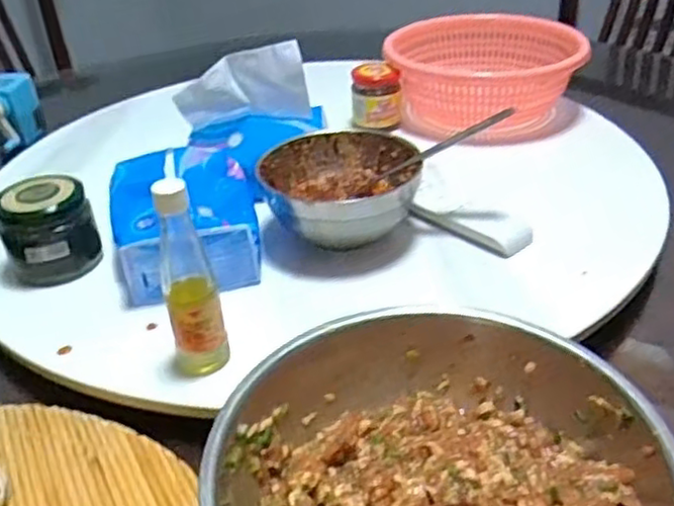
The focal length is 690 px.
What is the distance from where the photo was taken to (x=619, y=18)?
141.0cm

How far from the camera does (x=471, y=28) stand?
0.837m

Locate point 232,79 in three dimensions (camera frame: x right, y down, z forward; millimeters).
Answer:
(-95, -158, 629)

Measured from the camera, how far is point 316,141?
626 mm

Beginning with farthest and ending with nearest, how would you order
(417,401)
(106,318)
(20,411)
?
(106,318) → (20,411) → (417,401)

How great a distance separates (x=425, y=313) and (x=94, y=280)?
11.48 inches

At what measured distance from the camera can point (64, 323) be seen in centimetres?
52.2

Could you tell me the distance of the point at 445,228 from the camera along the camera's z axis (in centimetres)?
58.9

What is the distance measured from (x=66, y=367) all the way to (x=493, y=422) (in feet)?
0.952

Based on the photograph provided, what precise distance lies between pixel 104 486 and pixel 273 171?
0.297 metres

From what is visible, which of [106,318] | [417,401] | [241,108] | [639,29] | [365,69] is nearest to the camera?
[417,401]

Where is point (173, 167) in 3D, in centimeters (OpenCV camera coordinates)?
(-13.5, -7.1, 57.2)

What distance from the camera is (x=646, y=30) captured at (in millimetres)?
1378

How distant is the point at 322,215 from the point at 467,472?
0.807 ft

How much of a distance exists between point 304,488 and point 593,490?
0.153 m

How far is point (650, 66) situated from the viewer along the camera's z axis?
1.398 m

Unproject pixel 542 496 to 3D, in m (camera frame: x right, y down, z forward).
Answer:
(0.106, 0.126, 0.357)

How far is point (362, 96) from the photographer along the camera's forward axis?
76.7 cm

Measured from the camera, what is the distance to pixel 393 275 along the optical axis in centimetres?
57.1

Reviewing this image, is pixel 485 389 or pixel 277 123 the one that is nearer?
pixel 485 389

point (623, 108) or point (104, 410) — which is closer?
point (104, 410)

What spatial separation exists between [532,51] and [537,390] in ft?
1.722

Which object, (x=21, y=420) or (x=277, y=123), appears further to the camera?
(x=277, y=123)
